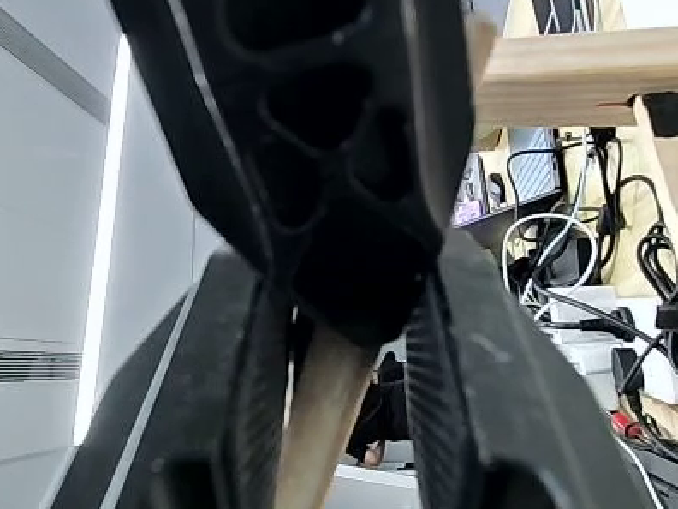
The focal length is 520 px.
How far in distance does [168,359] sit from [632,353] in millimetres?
542

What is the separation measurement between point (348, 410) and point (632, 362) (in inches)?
19.98

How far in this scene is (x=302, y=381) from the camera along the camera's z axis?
0.088 metres

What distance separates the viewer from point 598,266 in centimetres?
63.9

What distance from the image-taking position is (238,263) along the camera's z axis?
0.233ft

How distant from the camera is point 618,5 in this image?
0.513 meters

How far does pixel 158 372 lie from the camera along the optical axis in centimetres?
6.4

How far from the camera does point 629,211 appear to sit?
0.545 metres

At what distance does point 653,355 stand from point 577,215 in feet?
0.918

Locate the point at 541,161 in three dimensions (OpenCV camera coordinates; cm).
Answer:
(33.7, -15.4, 84.3)

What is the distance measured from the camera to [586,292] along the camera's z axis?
0.558 meters

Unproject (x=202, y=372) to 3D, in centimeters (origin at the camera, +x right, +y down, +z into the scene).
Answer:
(-1.6, 1.4, 6.3)

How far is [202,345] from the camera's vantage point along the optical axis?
0.065 m

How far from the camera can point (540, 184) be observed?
0.855m

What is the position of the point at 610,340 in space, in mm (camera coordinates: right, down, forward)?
(275, 86, 527)

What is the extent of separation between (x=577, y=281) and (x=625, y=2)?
0.345m
